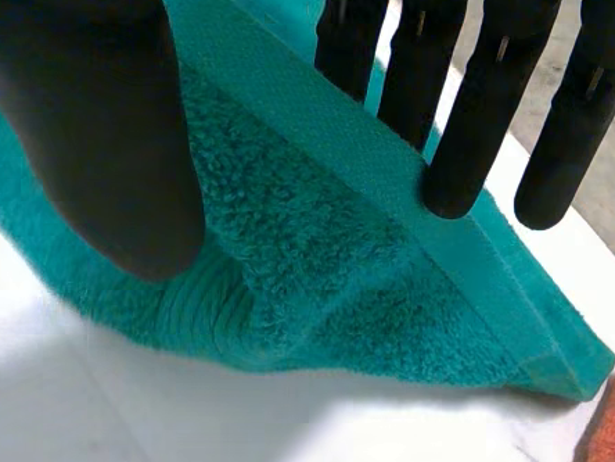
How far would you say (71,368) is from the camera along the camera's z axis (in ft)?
0.506

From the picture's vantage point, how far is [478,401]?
24.9 cm

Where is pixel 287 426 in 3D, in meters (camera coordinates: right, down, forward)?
(-0.007, 0.066, 0.181)

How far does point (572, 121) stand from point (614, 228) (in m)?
0.511

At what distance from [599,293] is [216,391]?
1.285ft

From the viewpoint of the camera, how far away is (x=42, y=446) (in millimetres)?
137

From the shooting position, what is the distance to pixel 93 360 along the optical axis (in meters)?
0.159

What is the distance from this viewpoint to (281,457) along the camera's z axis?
0.567 feet

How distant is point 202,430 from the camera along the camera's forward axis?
0.164 m

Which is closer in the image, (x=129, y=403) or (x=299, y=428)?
(x=129, y=403)

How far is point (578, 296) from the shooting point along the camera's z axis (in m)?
0.411

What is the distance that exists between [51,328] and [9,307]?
0.040 ft

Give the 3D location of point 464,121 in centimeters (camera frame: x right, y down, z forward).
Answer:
(3.7, -2.6, 12.8)

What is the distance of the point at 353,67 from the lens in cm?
14.2

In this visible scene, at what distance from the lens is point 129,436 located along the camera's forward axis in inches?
5.94

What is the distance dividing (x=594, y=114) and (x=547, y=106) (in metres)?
0.505

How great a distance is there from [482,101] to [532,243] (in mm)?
334

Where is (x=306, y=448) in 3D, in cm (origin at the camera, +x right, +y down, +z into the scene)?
(0.0, 7.3, 18.1)

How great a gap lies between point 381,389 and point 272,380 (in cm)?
5.2
